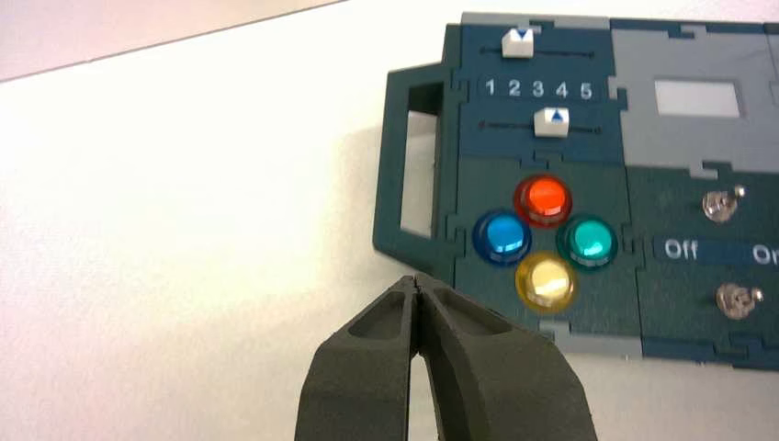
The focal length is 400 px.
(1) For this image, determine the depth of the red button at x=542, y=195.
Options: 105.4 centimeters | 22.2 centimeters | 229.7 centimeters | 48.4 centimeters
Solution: 22.2 centimeters
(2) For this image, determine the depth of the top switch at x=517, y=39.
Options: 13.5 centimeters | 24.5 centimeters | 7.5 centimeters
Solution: 24.5 centimeters
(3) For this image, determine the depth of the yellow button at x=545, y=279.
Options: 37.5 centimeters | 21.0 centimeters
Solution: 21.0 centimeters
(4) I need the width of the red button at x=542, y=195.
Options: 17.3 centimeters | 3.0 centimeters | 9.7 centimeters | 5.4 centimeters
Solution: 3.0 centimeters
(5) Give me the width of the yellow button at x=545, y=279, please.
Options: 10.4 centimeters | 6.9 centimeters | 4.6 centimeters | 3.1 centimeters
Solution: 3.1 centimeters
